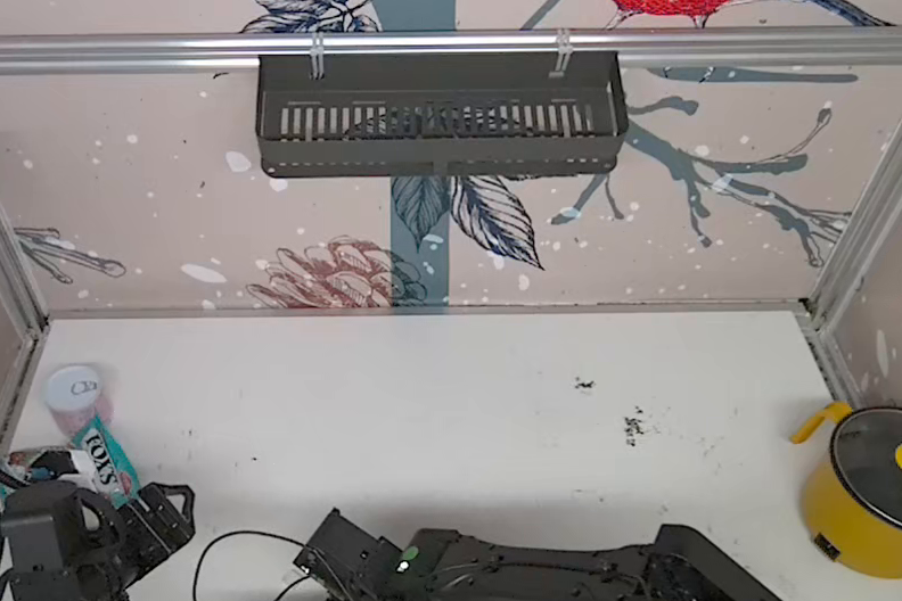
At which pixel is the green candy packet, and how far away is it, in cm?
(123, 466), 103.6 cm
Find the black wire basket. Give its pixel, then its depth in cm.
(408, 113), 108.1 cm
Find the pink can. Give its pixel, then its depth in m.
(76, 396), 1.075 m
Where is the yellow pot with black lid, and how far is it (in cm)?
(893, 492), 92.5 cm
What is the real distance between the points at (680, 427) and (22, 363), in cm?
95.5
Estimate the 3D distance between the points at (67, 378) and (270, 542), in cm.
50.2
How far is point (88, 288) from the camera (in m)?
1.244
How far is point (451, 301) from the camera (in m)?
1.263
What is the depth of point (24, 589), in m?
0.652
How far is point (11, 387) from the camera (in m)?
1.211
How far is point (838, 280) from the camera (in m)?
1.213
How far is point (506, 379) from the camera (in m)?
1.157
